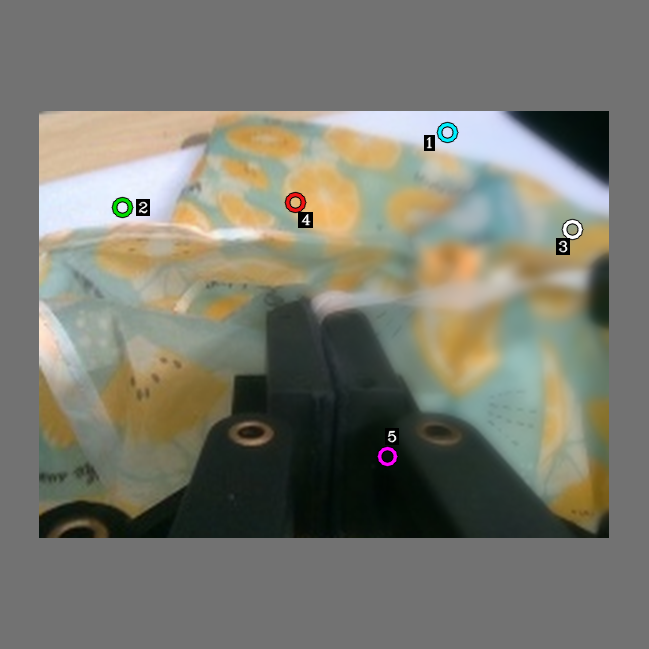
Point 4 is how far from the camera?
roughly 12.1 in
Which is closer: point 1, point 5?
point 5
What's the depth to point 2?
roughly 11.4 in
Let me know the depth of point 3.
roughly 13.5 in
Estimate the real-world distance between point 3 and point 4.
roughly 6.7 in
